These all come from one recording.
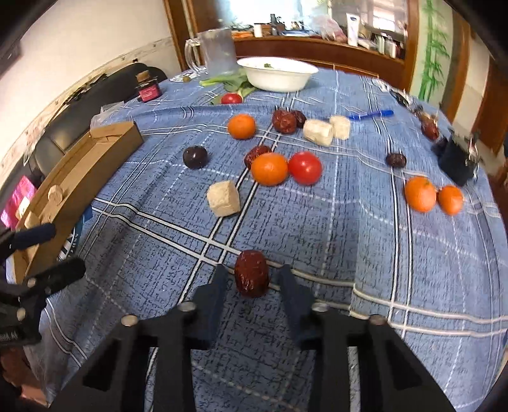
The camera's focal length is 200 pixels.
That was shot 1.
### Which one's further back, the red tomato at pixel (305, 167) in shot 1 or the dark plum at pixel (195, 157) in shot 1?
dark plum

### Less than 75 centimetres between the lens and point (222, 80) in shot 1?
Yep

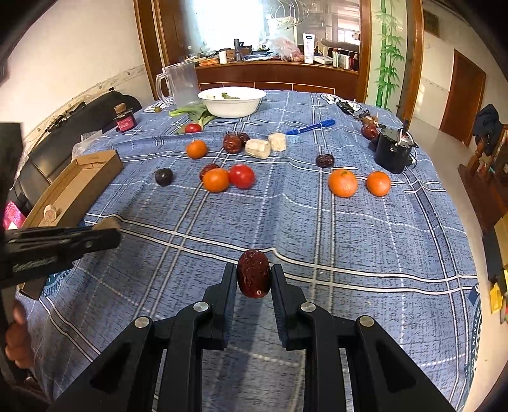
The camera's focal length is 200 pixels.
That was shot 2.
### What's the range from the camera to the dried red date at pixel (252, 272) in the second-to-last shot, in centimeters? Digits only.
11.4

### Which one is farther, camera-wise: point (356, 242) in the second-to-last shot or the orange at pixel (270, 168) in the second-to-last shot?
orange at pixel (270, 168) in the second-to-last shot

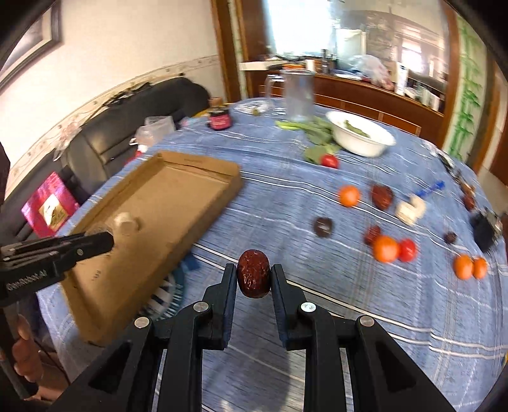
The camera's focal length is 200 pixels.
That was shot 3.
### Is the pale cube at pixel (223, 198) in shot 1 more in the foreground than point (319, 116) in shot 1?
Yep

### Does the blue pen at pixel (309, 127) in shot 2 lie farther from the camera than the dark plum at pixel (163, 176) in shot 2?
Yep

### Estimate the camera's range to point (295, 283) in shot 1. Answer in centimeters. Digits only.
9.6

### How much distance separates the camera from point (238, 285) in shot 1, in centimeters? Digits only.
11.6

